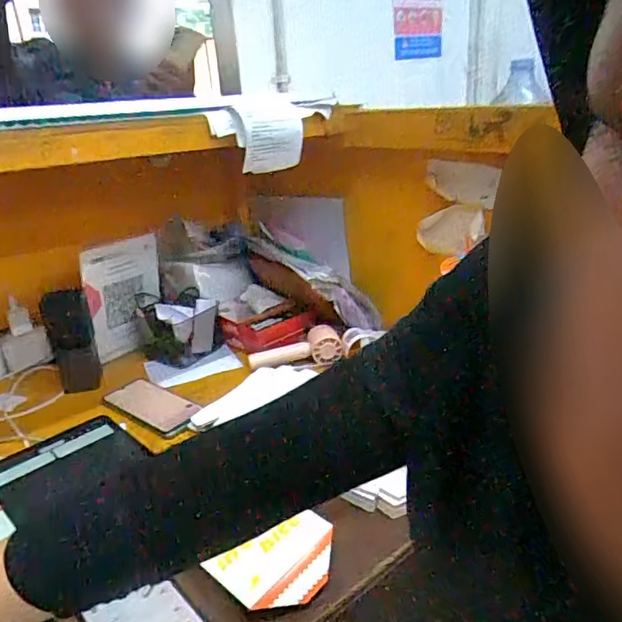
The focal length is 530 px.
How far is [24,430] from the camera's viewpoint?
0.748m

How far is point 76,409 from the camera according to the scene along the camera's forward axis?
794mm

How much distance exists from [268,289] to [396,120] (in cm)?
37.9

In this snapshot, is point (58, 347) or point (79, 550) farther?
point (58, 347)

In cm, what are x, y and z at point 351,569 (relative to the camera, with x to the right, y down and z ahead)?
(3.7, 23.8, 49.1)

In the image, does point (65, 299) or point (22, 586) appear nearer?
point (22, 586)

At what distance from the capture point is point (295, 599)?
467 mm

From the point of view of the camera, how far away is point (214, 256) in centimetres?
98.5

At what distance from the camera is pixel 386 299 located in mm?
923

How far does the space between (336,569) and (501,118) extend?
538 mm

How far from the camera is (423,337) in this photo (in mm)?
314

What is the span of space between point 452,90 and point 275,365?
129.7 cm

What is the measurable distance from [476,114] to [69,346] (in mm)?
711

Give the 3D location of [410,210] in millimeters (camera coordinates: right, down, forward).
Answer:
(161, -163, 867)

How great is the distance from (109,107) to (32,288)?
501 mm

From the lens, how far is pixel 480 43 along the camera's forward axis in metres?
1.690

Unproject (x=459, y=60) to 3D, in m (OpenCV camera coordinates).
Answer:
(0.470, -0.793, 1.684)

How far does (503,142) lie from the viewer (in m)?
0.663

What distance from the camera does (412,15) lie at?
150.4 centimetres

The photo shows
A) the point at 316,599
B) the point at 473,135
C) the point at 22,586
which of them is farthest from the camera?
the point at 473,135

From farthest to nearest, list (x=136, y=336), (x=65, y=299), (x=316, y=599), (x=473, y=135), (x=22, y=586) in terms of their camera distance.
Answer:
(x=136, y=336), (x=65, y=299), (x=473, y=135), (x=316, y=599), (x=22, y=586)

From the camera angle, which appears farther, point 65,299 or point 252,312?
point 252,312

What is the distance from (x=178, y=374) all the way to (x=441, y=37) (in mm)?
1336
